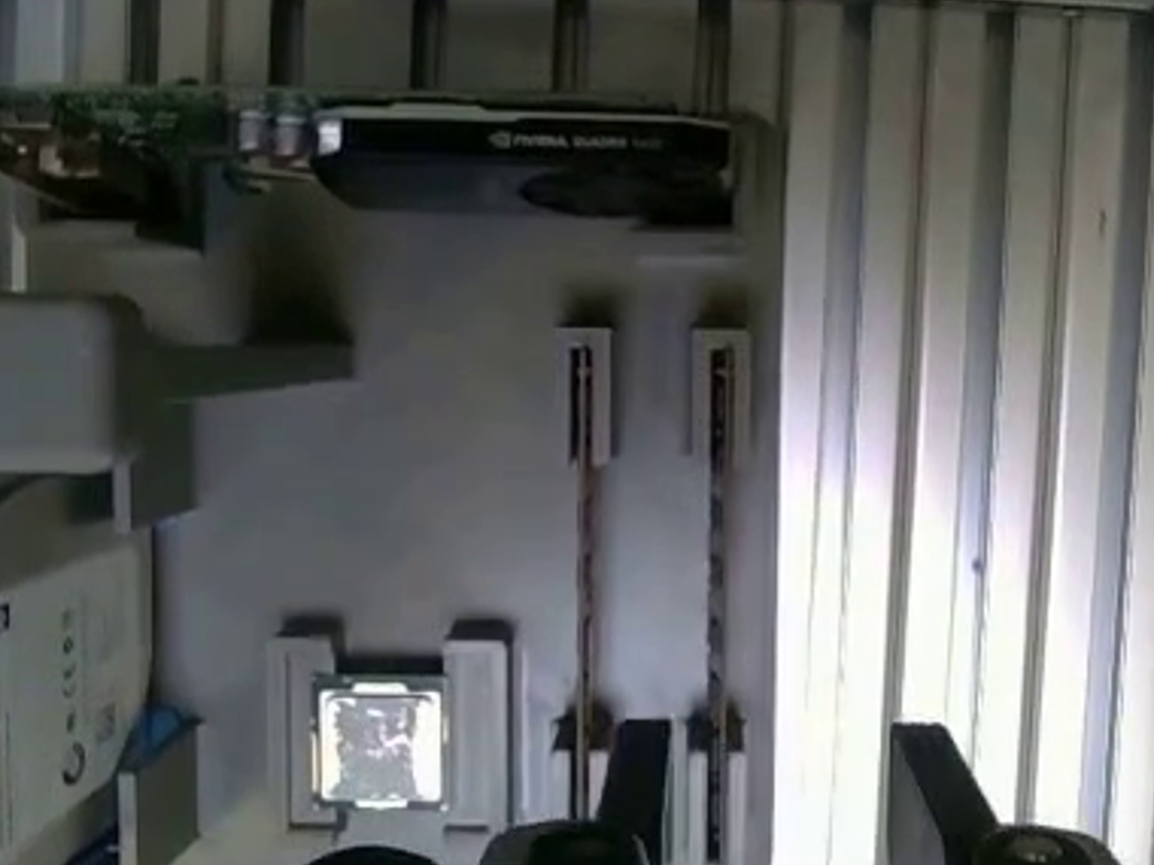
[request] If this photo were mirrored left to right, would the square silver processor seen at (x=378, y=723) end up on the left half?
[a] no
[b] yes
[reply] [a] no
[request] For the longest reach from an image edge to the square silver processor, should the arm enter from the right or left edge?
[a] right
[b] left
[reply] [a] right
